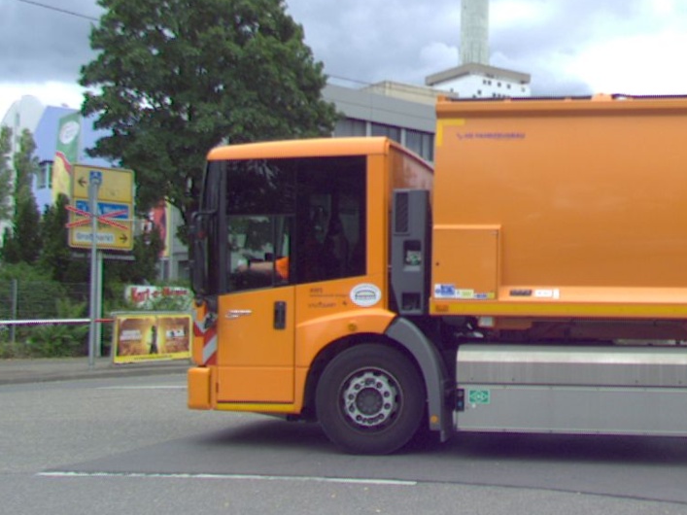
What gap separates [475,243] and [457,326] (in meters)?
0.80

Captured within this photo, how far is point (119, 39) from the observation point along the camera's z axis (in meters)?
25.5

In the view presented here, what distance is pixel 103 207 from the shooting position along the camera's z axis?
74.1ft

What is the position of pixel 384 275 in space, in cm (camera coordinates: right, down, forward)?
(39, 15, 878)

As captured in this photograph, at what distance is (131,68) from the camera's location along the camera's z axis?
79.9 feet

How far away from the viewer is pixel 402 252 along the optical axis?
8.88 metres

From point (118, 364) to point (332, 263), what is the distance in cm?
902

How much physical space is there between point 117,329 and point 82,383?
239 inches

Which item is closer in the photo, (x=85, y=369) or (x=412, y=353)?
(x=412, y=353)

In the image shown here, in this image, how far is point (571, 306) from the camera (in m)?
8.20

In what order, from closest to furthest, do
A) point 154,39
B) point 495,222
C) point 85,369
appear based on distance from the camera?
1. point 495,222
2. point 85,369
3. point 154,39

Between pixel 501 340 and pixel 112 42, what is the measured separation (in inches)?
712

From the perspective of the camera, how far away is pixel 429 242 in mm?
8737

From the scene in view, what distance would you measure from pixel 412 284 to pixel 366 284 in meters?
0.42

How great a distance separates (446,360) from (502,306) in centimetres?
72

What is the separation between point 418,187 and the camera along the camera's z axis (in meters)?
8.77

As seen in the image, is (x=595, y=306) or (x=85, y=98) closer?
(x=595, y=306)

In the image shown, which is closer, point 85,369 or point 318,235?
point 318,235

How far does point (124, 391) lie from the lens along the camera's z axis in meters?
15.0

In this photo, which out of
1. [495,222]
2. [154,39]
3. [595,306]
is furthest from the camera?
[154,39]

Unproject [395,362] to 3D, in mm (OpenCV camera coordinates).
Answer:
(480, 910, 8690)

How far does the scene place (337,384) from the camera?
894 centimetres

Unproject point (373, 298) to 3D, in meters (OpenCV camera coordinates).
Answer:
(0.30, 0.36, 8.86)
